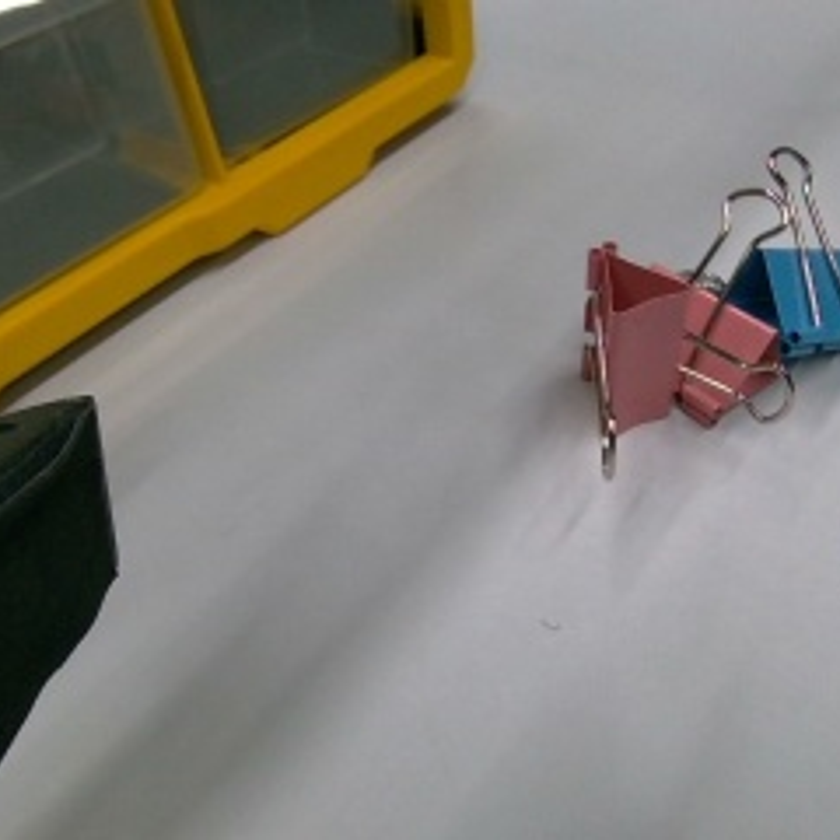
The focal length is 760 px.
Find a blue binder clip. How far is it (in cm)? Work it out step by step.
Pixel: (820, 313)
Endpoints: (732, 293), (832, 243)
Apparent size = √((832 − 732)² + (293 − 243)²) = 112 px
Actual size ≈ 3.0 cm
Distance from the camera = focal length × actual size / apparent size = 760 × 3.0 / 112 = 20.4 cm
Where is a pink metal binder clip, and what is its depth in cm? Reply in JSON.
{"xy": [684, 355], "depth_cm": 19.9}
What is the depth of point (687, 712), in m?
0.149
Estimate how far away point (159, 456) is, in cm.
21.1
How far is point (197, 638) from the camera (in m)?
0.170
